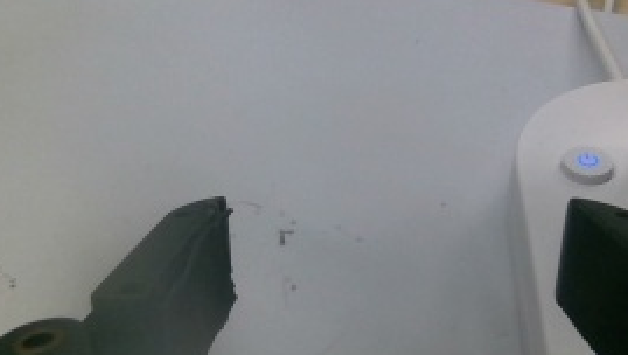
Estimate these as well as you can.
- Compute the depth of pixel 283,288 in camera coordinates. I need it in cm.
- ~17.9 cm.
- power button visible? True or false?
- True.
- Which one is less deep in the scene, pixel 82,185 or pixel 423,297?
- Pixel 423,297.
